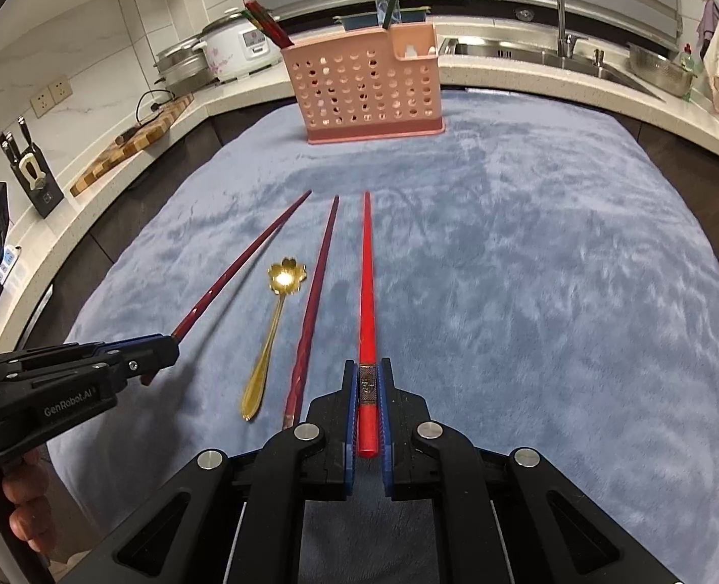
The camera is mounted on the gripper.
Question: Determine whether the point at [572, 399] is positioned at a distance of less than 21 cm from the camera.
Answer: Yep.

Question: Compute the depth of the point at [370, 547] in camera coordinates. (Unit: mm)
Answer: Approx. 113 mm.

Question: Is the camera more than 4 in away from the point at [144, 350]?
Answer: Yep.

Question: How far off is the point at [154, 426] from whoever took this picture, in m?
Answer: Approx. 0.173 m.

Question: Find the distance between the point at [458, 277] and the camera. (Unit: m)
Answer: Approx. 0.202 m.

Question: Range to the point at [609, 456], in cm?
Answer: Approx. 10.7 cm.

